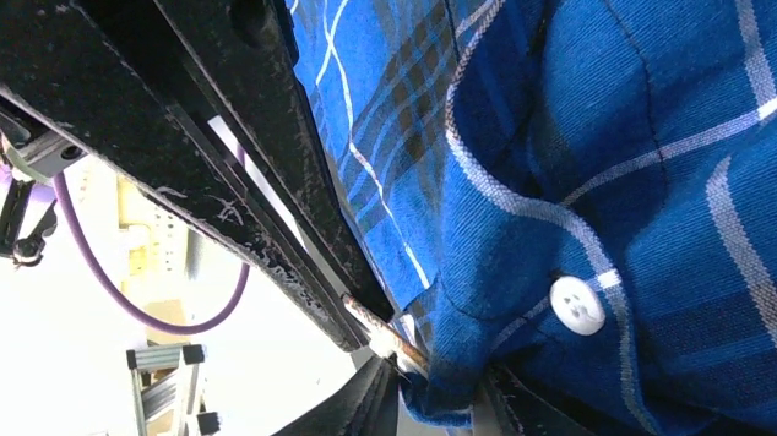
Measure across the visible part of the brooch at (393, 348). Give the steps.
True span ≈ 2.8 cm
Opposite edges: (343, 303), (422, 374)
Apparent span = √((422 - 343)² + (374 - 303)²) = 106 px
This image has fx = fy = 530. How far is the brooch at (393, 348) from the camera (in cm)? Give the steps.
Depth = focal length × true span / apparent span = 530 × 2.8 / 106 = 14.0 cm
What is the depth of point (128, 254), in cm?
67.4
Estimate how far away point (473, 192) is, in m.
0.085
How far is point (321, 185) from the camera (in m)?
0.119
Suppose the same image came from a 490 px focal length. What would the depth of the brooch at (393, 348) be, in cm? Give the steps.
Depth = focal length × true span / apparent span = 490 × 2.8 / 106 = 12.9 cm
